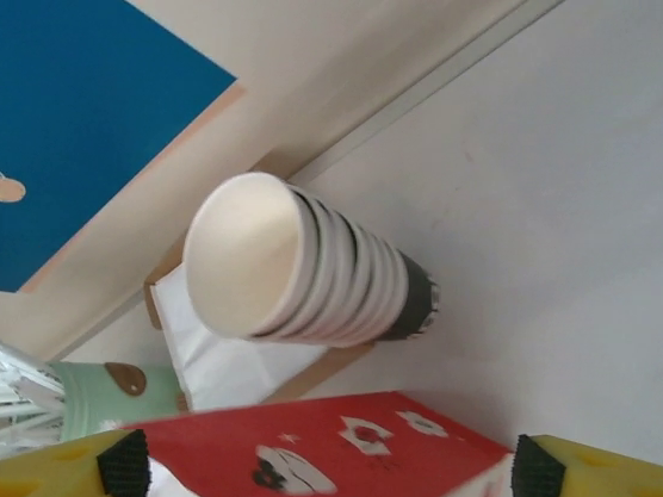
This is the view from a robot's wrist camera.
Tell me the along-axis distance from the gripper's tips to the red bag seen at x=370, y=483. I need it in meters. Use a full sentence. Looking down the gripper's axis, the fingertips are behind the red bag seen at x=370, y=483 by 0.09 meters.
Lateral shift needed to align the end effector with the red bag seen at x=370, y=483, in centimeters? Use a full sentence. In the left-right direction, the red bag seen at x=370, y=483 is displaced from the claw by 2 centimeters right.
